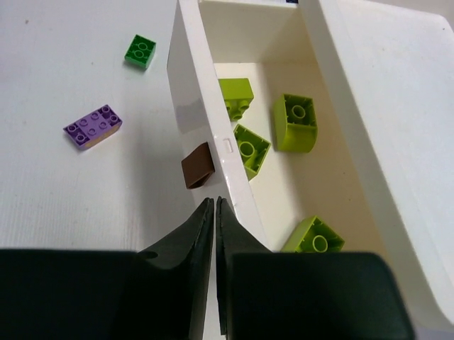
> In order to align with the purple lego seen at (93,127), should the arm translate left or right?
left
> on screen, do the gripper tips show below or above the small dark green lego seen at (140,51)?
below
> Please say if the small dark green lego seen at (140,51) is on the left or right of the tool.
left
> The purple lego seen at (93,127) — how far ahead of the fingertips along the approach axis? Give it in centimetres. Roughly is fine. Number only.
18
